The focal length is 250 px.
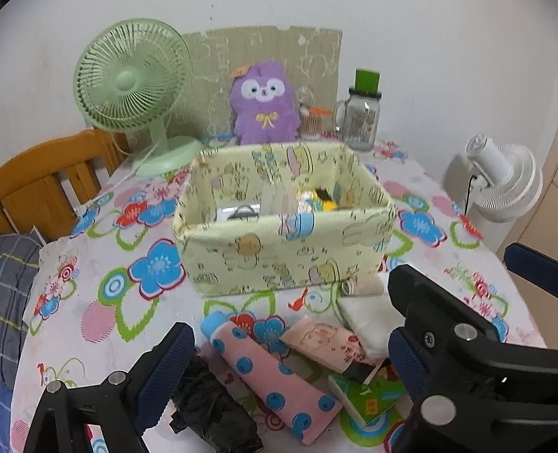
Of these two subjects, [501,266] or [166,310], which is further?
[501,266]

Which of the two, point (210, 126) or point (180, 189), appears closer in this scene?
point (180, 189)

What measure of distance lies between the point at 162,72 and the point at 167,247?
287mm

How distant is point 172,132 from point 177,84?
0.835 ft

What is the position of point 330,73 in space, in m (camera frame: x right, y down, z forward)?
(0.122, -0.386, 0.544)

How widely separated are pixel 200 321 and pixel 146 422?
183 mm

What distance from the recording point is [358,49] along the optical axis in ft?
1.64

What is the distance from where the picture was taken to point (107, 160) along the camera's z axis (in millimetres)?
564

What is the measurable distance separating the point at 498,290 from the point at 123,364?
0.47m

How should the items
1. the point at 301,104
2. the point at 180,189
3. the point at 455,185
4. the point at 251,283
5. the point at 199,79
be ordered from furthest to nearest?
the point at 455,185, the point at 301,104, the point at 199,79, the point at 180,189, the point at 251,283

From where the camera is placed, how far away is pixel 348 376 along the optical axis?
0.16 metres

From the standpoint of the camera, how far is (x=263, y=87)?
48.3 cm

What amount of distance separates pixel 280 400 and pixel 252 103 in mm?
509

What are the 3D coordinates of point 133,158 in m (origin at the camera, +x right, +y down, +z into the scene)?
(-0.370, -0.182, 0.557)

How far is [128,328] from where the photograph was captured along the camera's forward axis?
0.22 m

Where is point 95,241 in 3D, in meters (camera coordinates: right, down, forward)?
(-0.293, 0.015, 0.328)

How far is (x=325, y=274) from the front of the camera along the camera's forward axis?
9.77 inches

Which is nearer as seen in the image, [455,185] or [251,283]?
[251,283]

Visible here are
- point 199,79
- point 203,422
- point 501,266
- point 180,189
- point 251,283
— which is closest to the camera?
point 203,422

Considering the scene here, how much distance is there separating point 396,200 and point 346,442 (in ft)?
1.18

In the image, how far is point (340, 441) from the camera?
143 mm

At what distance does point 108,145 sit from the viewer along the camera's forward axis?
538 millimetres

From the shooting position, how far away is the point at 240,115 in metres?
0.50
